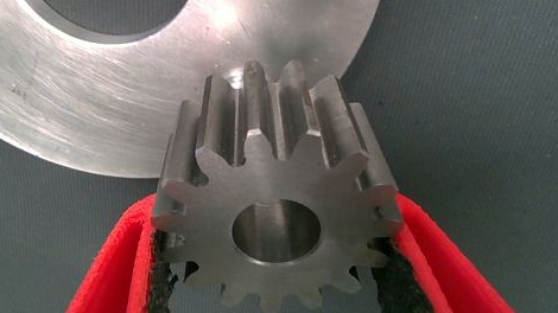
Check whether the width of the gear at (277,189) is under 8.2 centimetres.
yes
